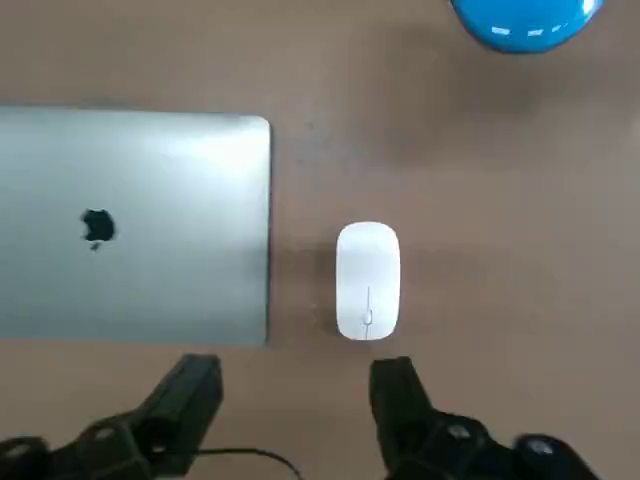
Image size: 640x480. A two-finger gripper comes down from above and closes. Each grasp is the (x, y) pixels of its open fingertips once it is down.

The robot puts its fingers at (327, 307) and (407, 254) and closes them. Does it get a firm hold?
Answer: Yes

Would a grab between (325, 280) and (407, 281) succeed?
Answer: Yes

